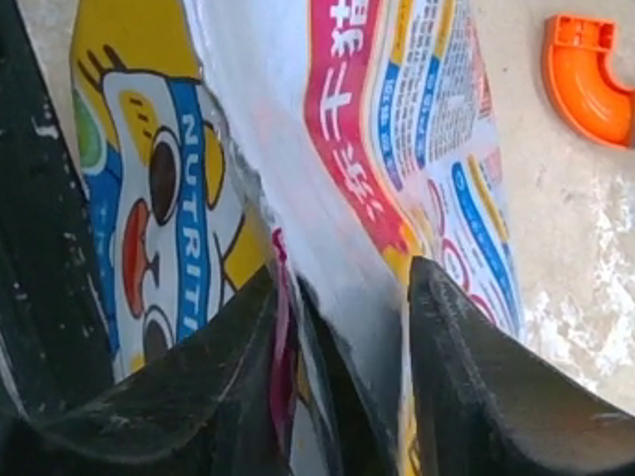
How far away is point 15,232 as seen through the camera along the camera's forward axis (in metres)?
0.405

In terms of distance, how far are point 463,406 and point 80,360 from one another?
0.360 metres

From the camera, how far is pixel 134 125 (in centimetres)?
22.0

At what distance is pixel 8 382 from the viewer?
41.0cm

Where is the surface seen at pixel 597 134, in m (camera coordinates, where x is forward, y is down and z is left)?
(0.409, -0.054, -0.146)

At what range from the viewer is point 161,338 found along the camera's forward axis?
0.742 feet

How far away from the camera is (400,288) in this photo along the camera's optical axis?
15.6 centimetres

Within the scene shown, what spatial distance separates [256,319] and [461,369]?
0.101ft

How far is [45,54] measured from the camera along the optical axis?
0.398 meters

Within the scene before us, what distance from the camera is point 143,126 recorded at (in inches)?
8.52

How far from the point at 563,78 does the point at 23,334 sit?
303 millimetres

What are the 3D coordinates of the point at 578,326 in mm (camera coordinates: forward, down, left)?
(435, 48, -143)

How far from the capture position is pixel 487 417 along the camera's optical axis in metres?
0.078

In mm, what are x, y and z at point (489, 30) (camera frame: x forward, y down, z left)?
(411, -109, -91)

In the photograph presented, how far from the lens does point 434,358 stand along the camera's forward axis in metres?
0.103

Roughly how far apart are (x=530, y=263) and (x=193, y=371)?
1.179 ft
